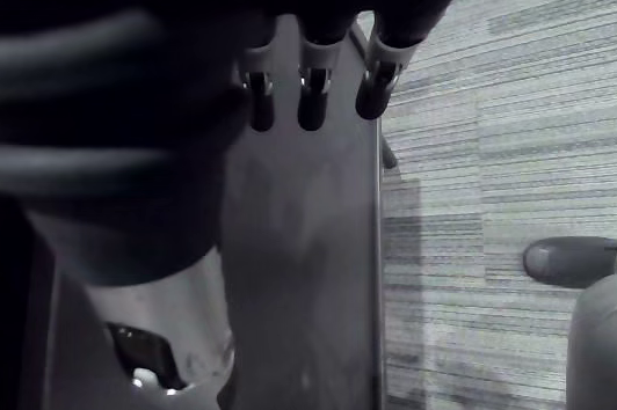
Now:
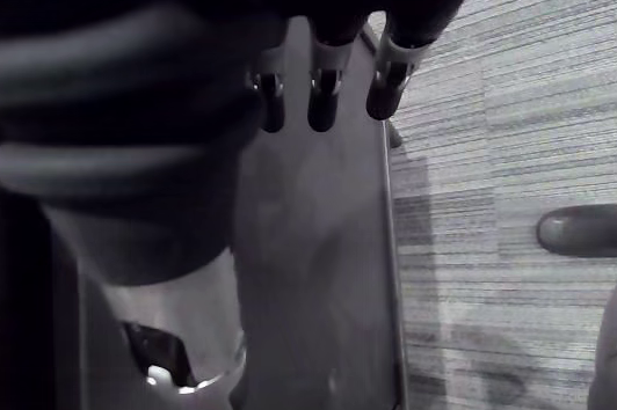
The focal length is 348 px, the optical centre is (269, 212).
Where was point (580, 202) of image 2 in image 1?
[566, 233]
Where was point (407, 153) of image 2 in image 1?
[401, 174]
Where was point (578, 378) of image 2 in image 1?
[557, 409]
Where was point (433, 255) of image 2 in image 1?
[420, 276]
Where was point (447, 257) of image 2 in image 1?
[434, 279]
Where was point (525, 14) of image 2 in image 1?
[521, 51]
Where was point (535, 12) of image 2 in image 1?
[530, 49]
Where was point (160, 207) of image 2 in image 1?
on the gripper
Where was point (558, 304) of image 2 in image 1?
[541, 332]
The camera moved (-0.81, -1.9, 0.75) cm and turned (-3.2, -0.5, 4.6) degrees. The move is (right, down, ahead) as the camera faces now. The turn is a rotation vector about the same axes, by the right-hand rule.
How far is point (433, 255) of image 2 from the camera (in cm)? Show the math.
In image 1: (420, 276)
Lens distortion: small
Without the rotation = (420, 276) rotated by (3.2, 0.5, -4.6) degrees = (426, 244)
Shift in y = 244 − 255 = -11 px
Pixels from centre = 244 − 212 = 32 px
Depth = (focal length × move down − pixels from centre × move ahead) / shift = (348 × (-1.9) − 32 × 0.75) / (-11) = (-661.2 − 24) / (-11) = -685.2 / (-11) = 62.3 cm
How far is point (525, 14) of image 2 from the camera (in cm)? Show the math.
In image 1: (521, 51)
Lens distortion: small
Without the rotation = (521, 51) rotated by (3.2, 0.5, -4.6) degrees = (518, 5)
Shift in y = 5 − 14 = -9 px, too small to triangulate
Estimated depth ≈ 57.7 cm
